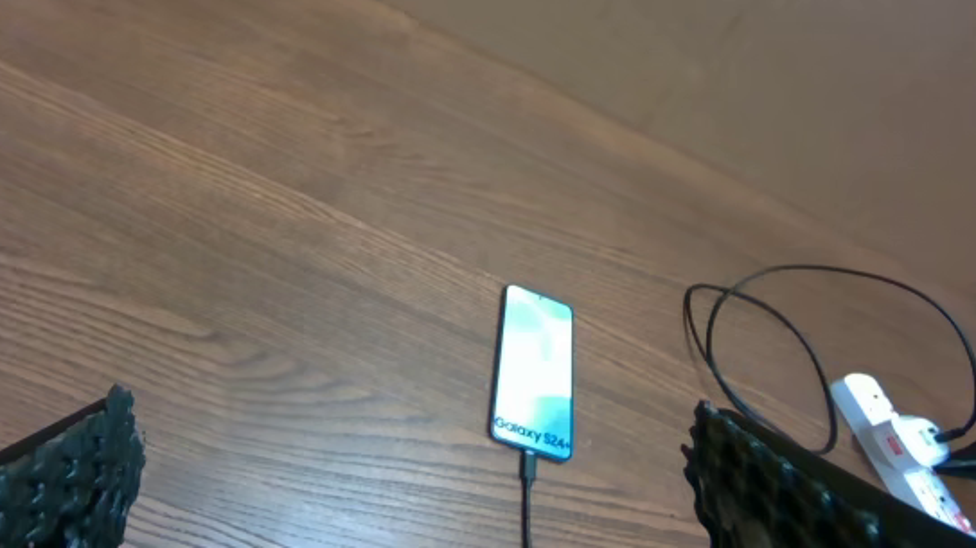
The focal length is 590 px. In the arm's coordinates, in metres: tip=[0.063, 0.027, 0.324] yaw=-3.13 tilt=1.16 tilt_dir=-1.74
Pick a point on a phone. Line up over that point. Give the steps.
Phone: at (532, 405)
Where the gripper would land: below the picture
Offset right in the picture ≈ 0.245 m
Offset up in the picture ≈ 0.157 m
Picture right, in the arm's axes = (cos(yaw), sin(yaw)) = (cos(-3.13), sin(-3.13)) = (-1.000, -0.012)
Picture up, in the arm's axes = (-sin(yaw), cos(yaw)) = (0.012, -1.000)
Move = offset right × picture right + offset up × picture up = 0.245 × (-1.000, -0.012) + 0.157 × (0.012, -1.000) = (-0.243, -0.160) m
Target = tip + move = (0.063, 0.027) + (-0.243, -0.160) = (-0.180, -0.133) m
Distance to move = √((-0.243)² + (-0.160)²) = 0.291 m
Lined up before moving (within 0.02 m)? 0.291 ≥ 0.02, so no
